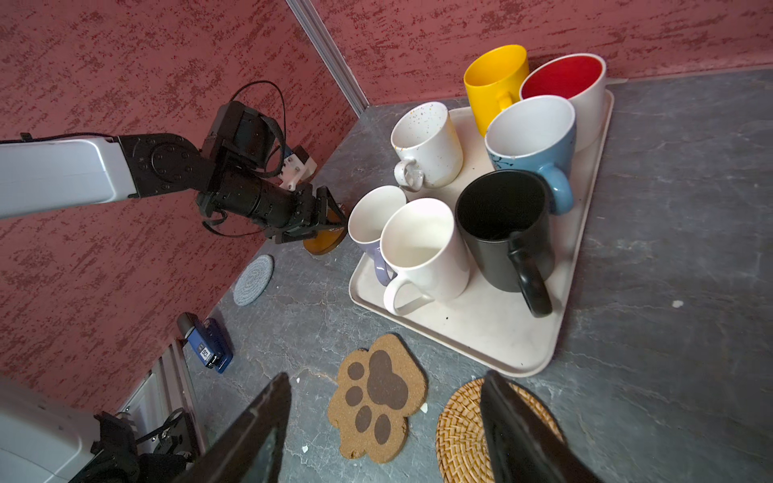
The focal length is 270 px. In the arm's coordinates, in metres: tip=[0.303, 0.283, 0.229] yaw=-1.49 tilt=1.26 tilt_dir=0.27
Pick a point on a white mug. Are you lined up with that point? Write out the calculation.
White mug: at (414, 128)
Spot straight below the gripper: (506, 453)
Gap right in the image ≈ -0.004 m
Gap up in the image ≈ 0.384 m
Image right, in the arm's axes = (cos(yaw), sin(yaw)) = (cos(-1.49), sin(-1.49)) = (0.081, -0.997)
Image up, in the arm's axes = (-sin(yaw), cos(yaw)) = (0.997, 0.081)
Move = gap right × image right + gap up × image up = -0.004 × (0.081, -0.997) + 0.384 × (0.997, 0.081) = (0.383, 0.035) m
Target = tip + move = (0.303, 0.283) + (0.383, 0.035) = (0.686, 0.318) m
Length of the move = √(0.383² + 0.035²) = 0.385 m
Lined up (within 0.02 m)? 0.385 ≥ 0.02, so no
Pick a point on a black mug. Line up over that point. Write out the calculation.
Black mug: at (503, 203)
Spot straight below the gripper: (506, 453)
Gap right in the image ≈ 0.071 m
Gap up in the image ≈ 0.198 m
Image right, in the arm's axes = (cos(yaw), sin(yaw)) = (cos(-1.49), sin(-1.49)) = (0.081, -0.997)
Image up, in the arm's axes = (-sin(yaw), cos(yaw)) = (0.997, 0.081)
Move = gap right × image right + gap up × image up = 0.071 × (0.081, -0.997) + 0.198 × (0.997, 0.081) = (0.203, -0.055) m
Target = tip + move = (0.303, 0.283) + (0.203, -0.055) = (0.506, 0.228) m
Length of the move = √(0.203² + (-0.055)²) = 0.210 m
Already lined up (within 0.02 m)? 0.210 ≥ 0.02, so no
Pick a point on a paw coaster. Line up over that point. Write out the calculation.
Paw coaster: at (379, 395)
Spot straight below the gripper: (506, 453)
Gap right in the image ≈ -0.120 m
Gap up in the image ≈ 0.056 m
Image right, in the arm's axes = (cos(yaw), sin(yaw)) = (cos(-1.49), sin(-1.49)) = (0.081, -0.997)
Image up, in the arm's axes = (-sin(yaw), cos(yaw)) = (0.997, 0.081)
Move = gap right × image right + gap up × image up = -0.120 × (0.081, -0.997) + 0.056 × (0.997, 0.081) = (0.046, 0.124) m
Target = tip + move = (0.303, 0.283) + (0.046, 0.124) = (0.349, 0.407) m
Length of the move = √(0.046² + 0.124²) = 0.132 m
Already lined up (within 0.02 m)? 0.132 ≥ 0.02, so no
